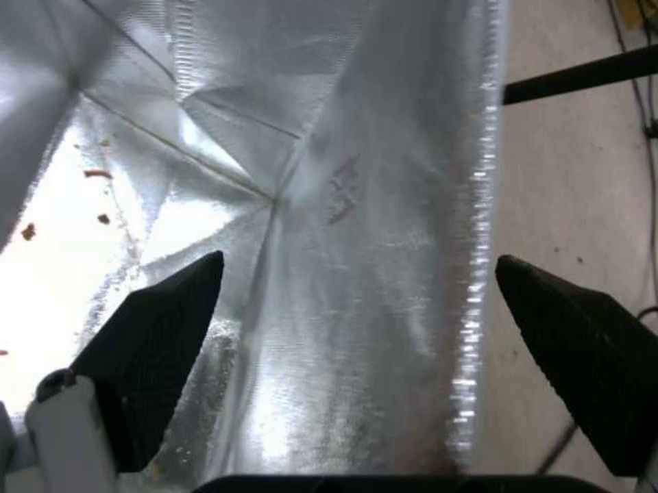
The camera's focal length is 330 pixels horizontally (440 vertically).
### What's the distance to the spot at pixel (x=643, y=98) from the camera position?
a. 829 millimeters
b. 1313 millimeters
a

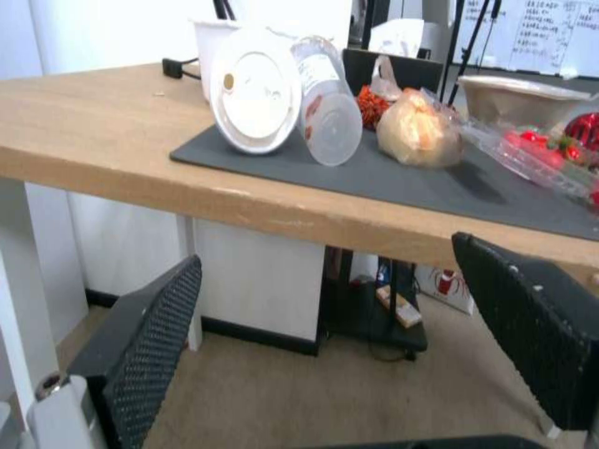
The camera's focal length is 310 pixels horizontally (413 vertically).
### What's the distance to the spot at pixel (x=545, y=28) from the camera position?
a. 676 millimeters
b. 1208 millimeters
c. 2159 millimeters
c

